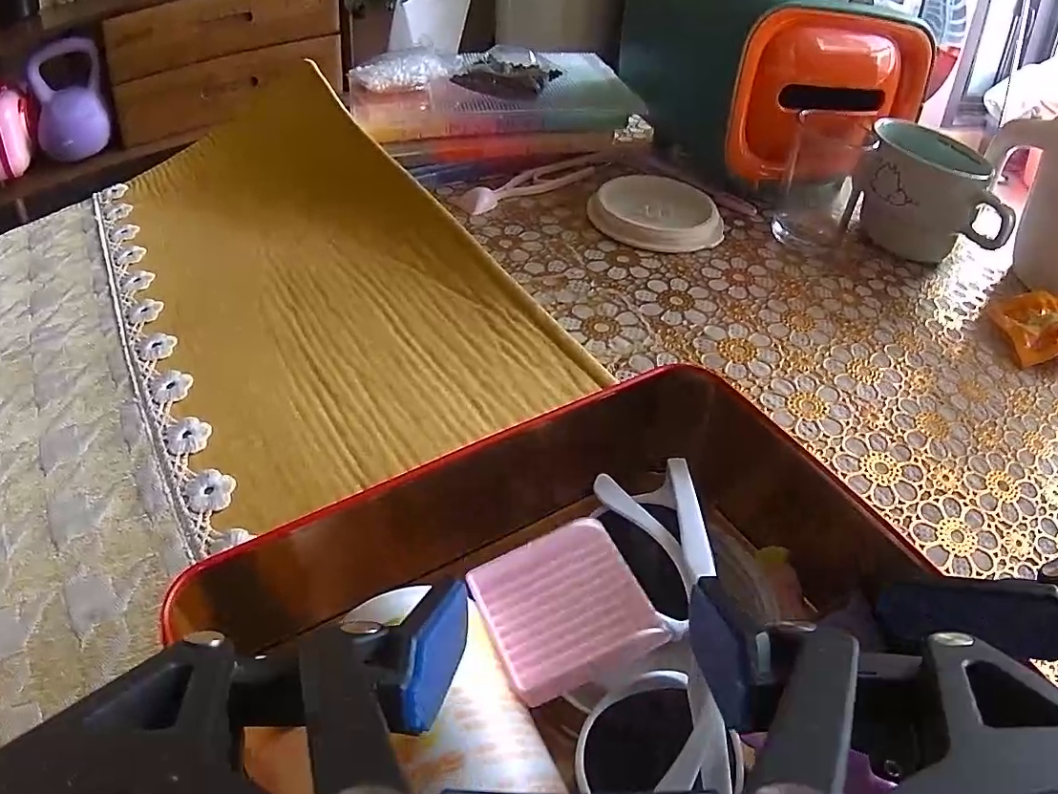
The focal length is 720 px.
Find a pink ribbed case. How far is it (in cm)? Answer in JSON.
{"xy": [563, 606], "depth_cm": 18.4}
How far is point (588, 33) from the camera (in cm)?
150.0
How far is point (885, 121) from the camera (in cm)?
42.3
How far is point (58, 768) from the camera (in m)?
0.05
